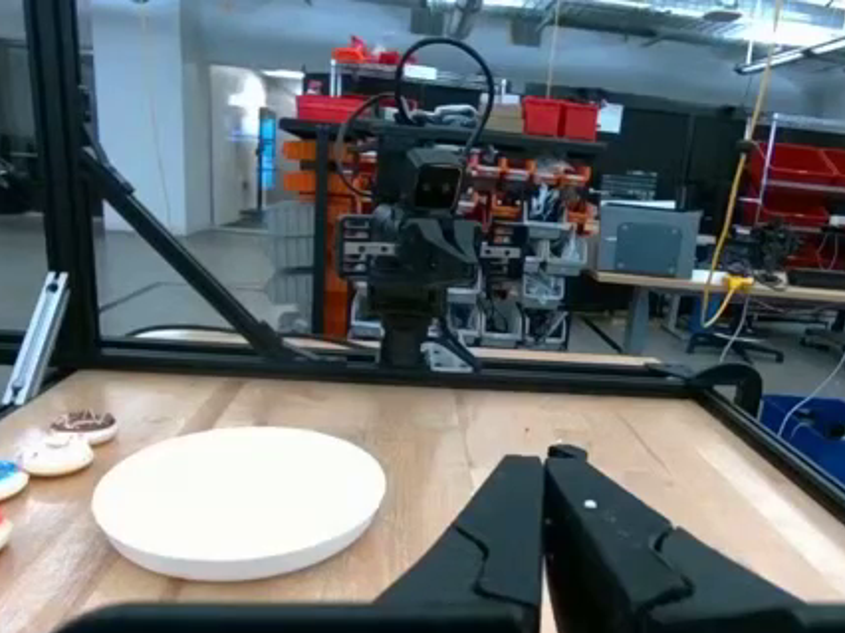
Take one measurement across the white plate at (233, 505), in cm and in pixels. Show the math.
Actual size ≈ 18.1 cm
Edges: (92, 504), (379, 504)
Size in pixels = 379 − 92 = 287 px
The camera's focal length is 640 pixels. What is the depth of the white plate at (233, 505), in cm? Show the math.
Distance from the camera = focal length × actual size ÷ size in pixels = 640 × 18.1 ÷ 287 = 40.4 cm
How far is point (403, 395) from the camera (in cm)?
69.9
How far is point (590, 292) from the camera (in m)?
2.496
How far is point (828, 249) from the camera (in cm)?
326.9
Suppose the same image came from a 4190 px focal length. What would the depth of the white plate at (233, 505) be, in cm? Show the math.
Distance from the camera = focal length × actual size ÷ size in pixels = 4190 × 18.1 ÷ 287 = 264.2 cm
